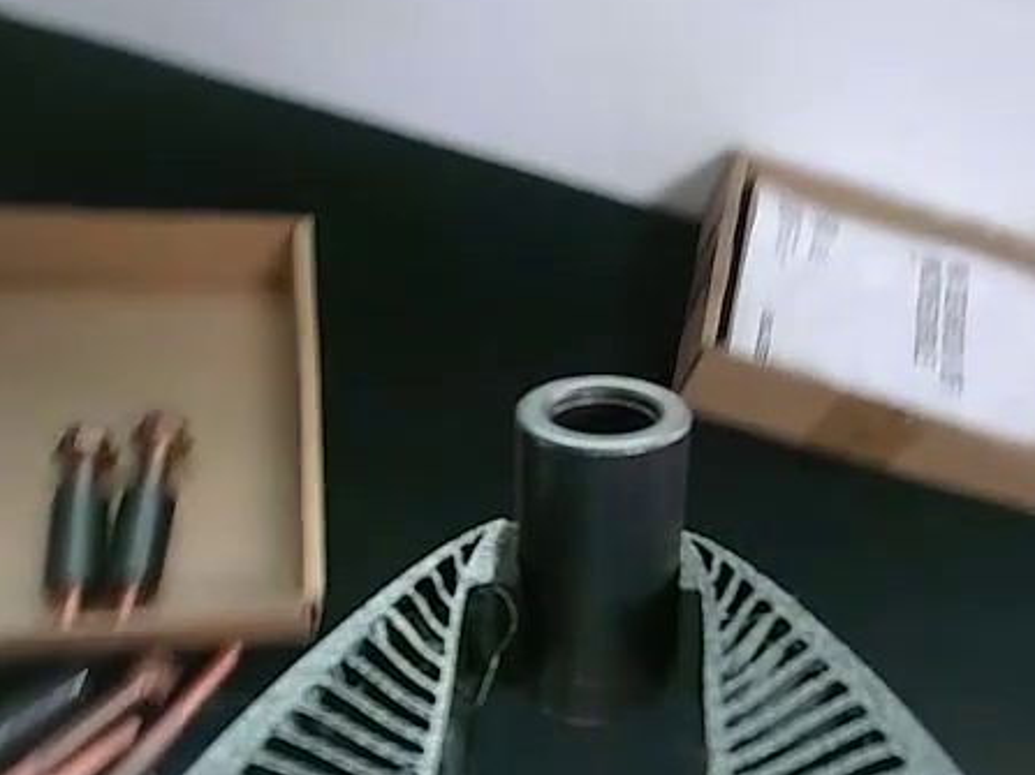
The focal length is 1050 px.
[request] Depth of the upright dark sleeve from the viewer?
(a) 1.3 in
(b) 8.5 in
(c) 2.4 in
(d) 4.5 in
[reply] (d)
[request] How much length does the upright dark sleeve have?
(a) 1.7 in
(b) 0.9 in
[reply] (a)
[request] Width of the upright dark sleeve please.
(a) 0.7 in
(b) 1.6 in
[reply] (a)
